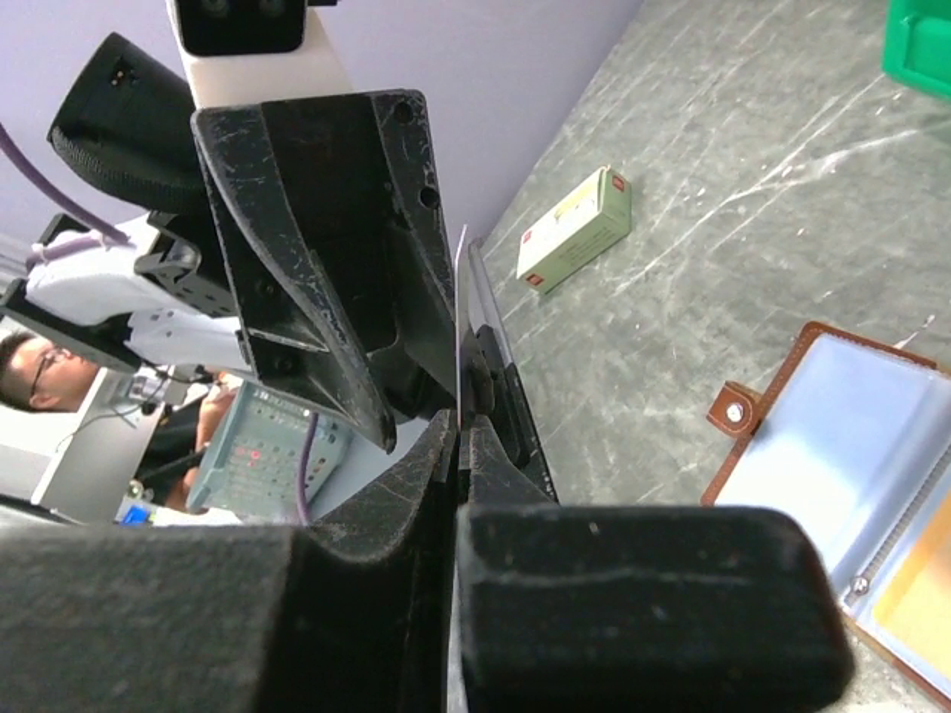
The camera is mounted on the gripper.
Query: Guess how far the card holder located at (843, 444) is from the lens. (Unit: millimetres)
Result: 235 millimetres
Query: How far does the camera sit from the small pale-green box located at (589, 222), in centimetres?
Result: 45.5 centimetres
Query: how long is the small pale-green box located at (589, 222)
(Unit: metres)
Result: 0.120 metres
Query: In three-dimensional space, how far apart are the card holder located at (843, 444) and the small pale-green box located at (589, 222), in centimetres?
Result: 26.8 centimetres
